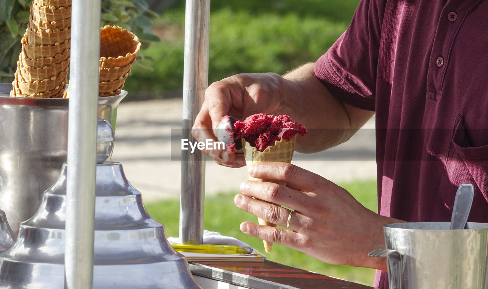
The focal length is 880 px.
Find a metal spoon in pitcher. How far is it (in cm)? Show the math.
Pixel: (462, 206)
Opposite edges: (456, 228), (468, 183)
Size in the image = sqrt((468 - 456)^2 + (228 - 183)^2) = 47 px
Physical size ≈ 4.2 cm
Distance from the camera = focal length * physical size / size in the image = 880 * 4.2 / 47 = 78.6 cm
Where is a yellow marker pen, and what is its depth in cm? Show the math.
Pixel: (208, 249)
Opposite edges: (171, 246), (246, 251)
Size in the image = sqrt((246 - 171)^2 + (251 - 246)^2) = 75 px
Physical size ≈ 8.8 cm
Distance from the camera = focal length * physical size / size in the image = 880 * 8.8 / 75 = 103.3 cm
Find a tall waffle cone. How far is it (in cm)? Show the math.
Pixel: (269, 156)
Opposite edges: (264, 250), (275, 141)
Size in the image = sqrt((275 - 264)^2 + (250 - 141)^2) = 110 px
Physical size ≈ 13.0 cm
Distance from the camera = focal length * physical size / size in the image = 880 * 13.0 / 110 = 104.0 cm
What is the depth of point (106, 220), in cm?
76.0
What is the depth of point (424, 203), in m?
1.199
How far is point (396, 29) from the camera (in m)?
1.308
